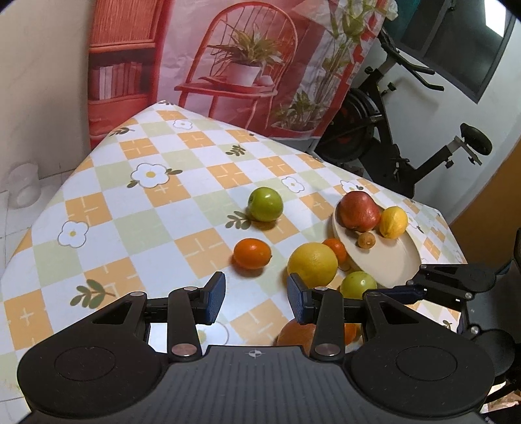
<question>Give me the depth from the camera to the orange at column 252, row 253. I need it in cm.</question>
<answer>Approximately 25.9 cm</answer>
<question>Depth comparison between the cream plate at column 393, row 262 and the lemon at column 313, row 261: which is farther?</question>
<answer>The cream plate</answer>
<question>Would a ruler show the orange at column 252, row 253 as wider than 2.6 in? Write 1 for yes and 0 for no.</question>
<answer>0</answer>
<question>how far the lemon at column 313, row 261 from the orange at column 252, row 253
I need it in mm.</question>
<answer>Approximately 66 mm</answer>
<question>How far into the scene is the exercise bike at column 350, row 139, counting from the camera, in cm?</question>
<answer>Approximately 134.8 cm</answer>
